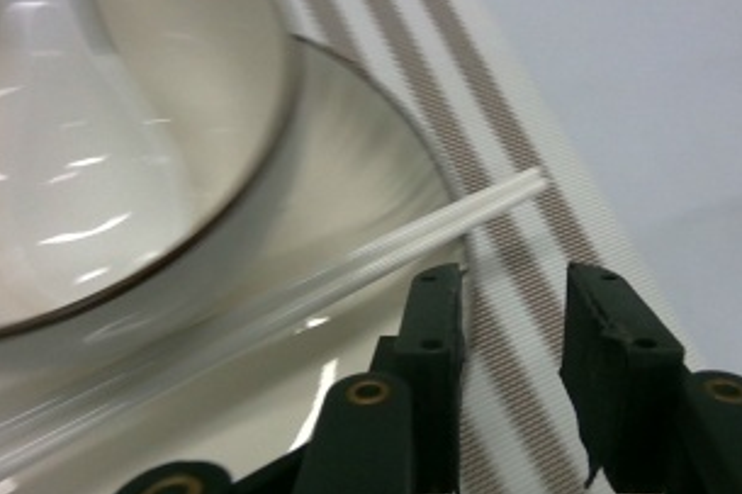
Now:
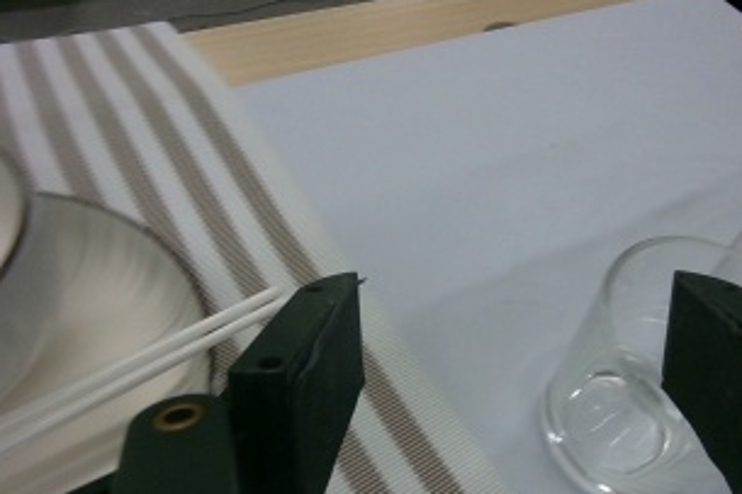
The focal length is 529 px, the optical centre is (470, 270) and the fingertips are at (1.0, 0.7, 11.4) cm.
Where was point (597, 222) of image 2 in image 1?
out of view
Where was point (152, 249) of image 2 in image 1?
[379, 113]
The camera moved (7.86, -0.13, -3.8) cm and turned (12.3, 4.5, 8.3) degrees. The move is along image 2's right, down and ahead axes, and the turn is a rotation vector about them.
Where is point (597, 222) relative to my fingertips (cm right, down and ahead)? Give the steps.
Match in image 1: out of view, so can't triangulate
Estimated depth ≈ 29.5 cm
Right of the camera = (x - centre x) * depth / focal length = (597 - 470) * 29.5 / 529 = 7.1 cm
Down from the camera = (y - centre y) * depth / focal length = (222 - 270) * 29.5 / 529 = -2.7 cm
Offset = (right, down, depth) - fingertips = (7.1, -2.7, 29.5) - (1.0, 0.7, 11.4) = (6.1, -3.4, 18.1) cm
Between the fingers? no
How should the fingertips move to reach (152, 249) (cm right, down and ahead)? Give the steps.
Match in image 1: (379, 113)
Lens distortion: small
With the camera's turn undone = (379, 113) rotated by (-12.3, -4.5, -8.3) degrees = (326, 246)
Disparity in x = 326 - 152 = 174 px
Pixels from centre = 326 - 470 = -144 px
Depth = (focal length * move right - pixels from centre * move ahead) / disparity = (529 * 7.86 - (-144) * (-3.8)) / 174 = (4157.94 - 547.2) / 174 = 3610.74 / 174 = 20.8 cm
Right of the camera ≈ -12.7 cm
Down from the camera ≈ -0.9 cm
Offset = (right, down, depth) - fingertips = (-12.7, -0.9, 20.8) - (1.0, 0.7, 11.4) = (-13.7, -1.6, 9.4) cm
Between the fingers? no
